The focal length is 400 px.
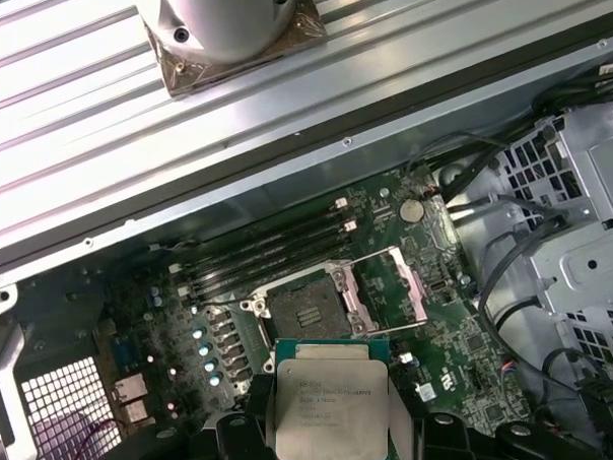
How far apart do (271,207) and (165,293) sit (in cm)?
12.0

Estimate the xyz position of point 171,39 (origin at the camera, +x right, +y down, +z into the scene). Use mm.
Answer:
(-119, -168, 355)

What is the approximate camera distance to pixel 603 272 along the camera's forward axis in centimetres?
25.7

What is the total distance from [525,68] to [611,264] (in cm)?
14.7

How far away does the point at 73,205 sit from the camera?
14.55 inches

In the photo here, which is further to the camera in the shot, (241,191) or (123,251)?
(123,251)

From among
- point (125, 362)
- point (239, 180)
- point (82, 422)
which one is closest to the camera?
point (239, 180)

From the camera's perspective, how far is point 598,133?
267mm

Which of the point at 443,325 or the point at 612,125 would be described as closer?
the point at 612,125

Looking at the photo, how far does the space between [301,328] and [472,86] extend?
0.221 metres

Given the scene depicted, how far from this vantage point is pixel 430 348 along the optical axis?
1.097ft

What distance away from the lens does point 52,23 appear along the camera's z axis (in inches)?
15.37

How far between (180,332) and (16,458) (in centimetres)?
14.5

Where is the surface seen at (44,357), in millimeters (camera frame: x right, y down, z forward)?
(-166, 81, 250)

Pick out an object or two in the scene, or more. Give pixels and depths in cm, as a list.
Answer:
- cpu cover (391, 294): 33.9 cm

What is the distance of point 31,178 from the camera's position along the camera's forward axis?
373mm

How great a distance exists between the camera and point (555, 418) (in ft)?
1.087

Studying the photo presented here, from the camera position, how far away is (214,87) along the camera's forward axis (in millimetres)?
382
